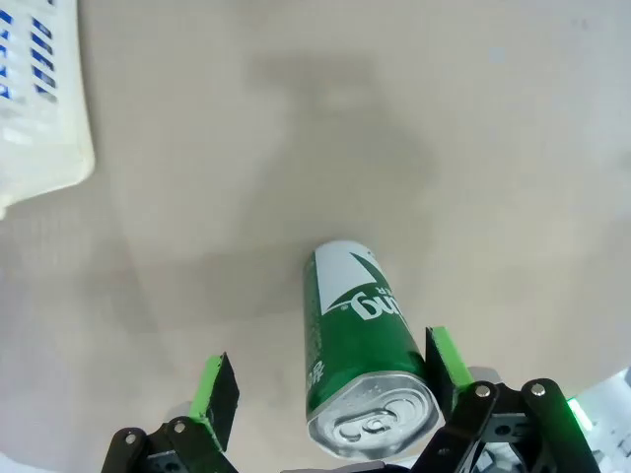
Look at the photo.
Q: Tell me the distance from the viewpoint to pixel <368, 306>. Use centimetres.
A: ~15.9 cm
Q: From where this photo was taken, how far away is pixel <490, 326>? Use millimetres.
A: ~280 mm
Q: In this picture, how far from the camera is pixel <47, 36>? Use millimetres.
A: ~140 mm
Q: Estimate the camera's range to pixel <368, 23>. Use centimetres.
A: ~19.5 cm
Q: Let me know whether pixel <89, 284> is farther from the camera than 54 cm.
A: Nope
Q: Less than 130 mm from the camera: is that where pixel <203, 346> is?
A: Nope
